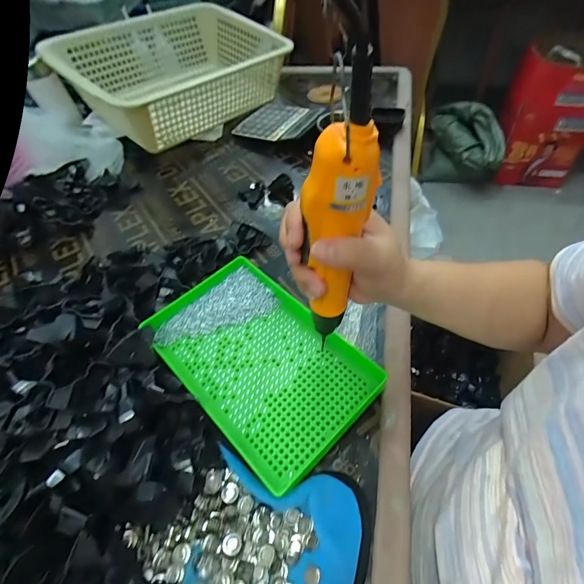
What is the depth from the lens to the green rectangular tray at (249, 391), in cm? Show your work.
Edge pixels: (195, 286), (329, 451)
True span parallel to the image plane ≈ 23.4 cm
Span in pixels = √((329 − 195)² + (451 − 286)²) = 213 px
Focal length ≈ 350 px
Depth = focal length × true span / span in pixels = 350 × 23.4 / 213 = 38.5 cm
